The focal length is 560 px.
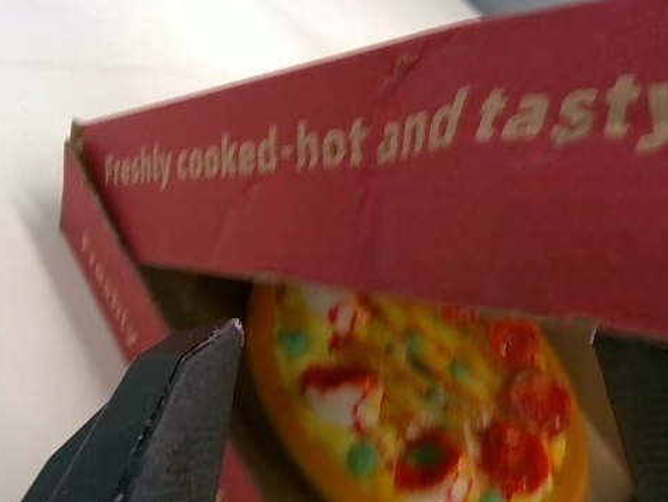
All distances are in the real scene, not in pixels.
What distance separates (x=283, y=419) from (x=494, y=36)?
144 mm

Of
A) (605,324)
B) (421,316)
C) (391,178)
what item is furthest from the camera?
(421,316)

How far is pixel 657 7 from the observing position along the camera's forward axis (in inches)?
2.69

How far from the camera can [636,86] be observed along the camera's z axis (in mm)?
71

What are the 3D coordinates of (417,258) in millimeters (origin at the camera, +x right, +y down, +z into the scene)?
(14, 1, 92)

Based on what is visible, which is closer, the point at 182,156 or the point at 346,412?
the point at 182,156

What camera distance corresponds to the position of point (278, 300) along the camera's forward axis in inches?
8.53

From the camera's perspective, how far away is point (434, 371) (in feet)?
0.766

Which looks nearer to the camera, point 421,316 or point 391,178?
point 391,178

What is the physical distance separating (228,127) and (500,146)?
68 millimetres

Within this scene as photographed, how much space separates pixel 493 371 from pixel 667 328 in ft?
0.648

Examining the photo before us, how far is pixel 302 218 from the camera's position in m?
0.114

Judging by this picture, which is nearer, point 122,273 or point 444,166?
point 444,166

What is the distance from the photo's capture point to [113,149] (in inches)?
6.74

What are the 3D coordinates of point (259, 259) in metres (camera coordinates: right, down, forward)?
(-0.016, 0.002, 0.125)

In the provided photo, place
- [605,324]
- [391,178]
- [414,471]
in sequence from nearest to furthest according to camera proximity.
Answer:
1. [605,324]
2. [391,178]
3. [414,471]

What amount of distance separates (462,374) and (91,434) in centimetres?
19.9

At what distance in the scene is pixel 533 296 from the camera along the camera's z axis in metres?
0.077

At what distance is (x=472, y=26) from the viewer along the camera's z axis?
0.083m

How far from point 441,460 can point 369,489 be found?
1.28 inches

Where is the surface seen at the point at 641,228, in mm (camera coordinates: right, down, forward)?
(37, -3, 65)

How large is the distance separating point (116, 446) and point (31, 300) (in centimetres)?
14.5

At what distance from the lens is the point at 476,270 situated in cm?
8.4
